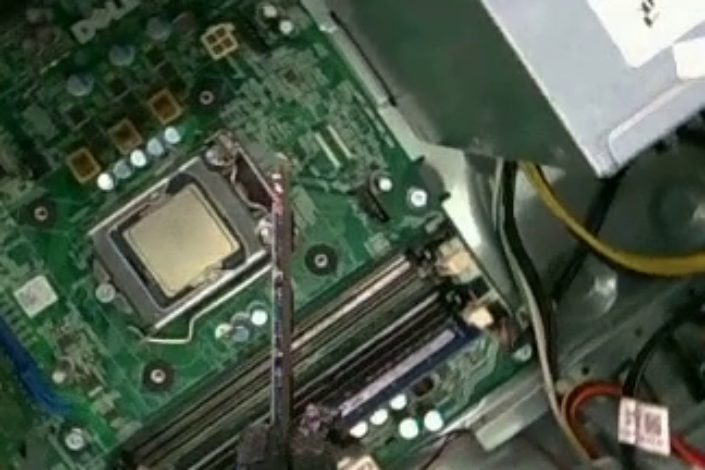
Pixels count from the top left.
Prompt: If this photo were cut into a left photo and a right photo, which one, left or right, would the CPU socket mostly fit into?
Response: Left.

Prompt: Where should a highlight box go to cover the CPU socket, right or left?
Response: Left.

